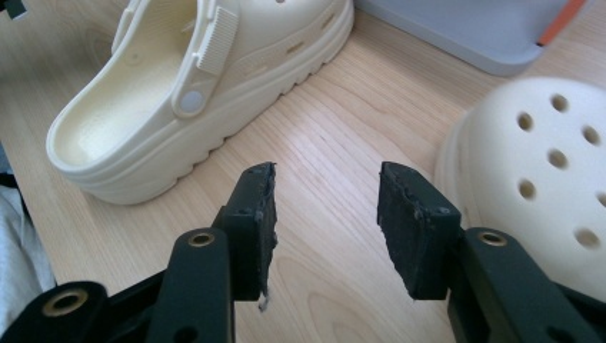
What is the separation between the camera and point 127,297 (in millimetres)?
63

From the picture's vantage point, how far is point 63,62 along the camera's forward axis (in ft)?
1.08

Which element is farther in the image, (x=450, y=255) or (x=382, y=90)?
(x=382, y=90)

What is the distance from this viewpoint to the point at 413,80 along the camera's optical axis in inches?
9.69

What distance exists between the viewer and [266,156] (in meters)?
0.23

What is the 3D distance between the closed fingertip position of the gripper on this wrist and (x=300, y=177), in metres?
0.11

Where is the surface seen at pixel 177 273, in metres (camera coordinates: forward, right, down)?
(0.061, -0.025, 0.020)

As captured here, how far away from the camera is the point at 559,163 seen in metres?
0.14

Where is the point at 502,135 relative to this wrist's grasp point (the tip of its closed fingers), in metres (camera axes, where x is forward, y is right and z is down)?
(0.032, 0.085, -0.023)

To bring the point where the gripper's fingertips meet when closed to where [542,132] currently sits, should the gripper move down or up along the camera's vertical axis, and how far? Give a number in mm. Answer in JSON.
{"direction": "up", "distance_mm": 24}

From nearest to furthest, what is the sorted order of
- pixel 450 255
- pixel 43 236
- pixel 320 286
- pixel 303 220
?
pixel 450 255
pixel 320 286
pixel 303 220
pixel 43 236

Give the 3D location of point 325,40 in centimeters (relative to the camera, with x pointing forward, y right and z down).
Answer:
(25.0, 1.8, -10.5)

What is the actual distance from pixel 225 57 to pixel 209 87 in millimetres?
22

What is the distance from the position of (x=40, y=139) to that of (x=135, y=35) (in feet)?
0.49

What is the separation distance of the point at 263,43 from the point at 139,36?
0.09 metres

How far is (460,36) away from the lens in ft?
0.80

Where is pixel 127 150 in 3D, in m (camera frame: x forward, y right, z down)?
(0.193, -0.109, -0.013)

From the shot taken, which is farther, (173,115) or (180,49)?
(180,49)

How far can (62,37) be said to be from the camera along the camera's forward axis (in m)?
0.35

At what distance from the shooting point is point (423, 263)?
0.07 metres

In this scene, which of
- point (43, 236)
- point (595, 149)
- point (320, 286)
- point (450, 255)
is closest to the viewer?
point (450, 255)

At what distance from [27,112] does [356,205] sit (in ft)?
1.08

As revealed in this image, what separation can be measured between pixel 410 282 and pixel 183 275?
0.06 m

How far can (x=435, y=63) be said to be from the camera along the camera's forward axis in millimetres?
251

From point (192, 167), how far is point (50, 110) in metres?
0.18

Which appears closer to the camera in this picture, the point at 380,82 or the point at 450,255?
the point at 450,255

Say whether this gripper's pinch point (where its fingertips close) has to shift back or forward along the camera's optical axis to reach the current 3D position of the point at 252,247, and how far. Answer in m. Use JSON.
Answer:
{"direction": "back", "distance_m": 0.037}
